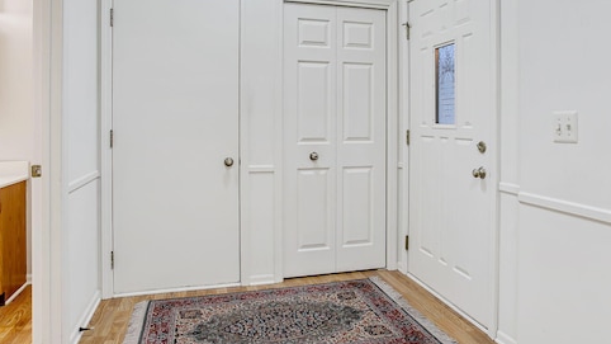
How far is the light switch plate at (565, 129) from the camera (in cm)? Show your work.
Edge pixels: (565, 110), (565, 143)
Physical size ≈ 12.7 cm
Apparent size = 143 - 110 = 33 px
Focal length ≈ 420 px
Depth = focal length × physical size / apparent size = 420 × 12.7 / 33 = 161.6 cm
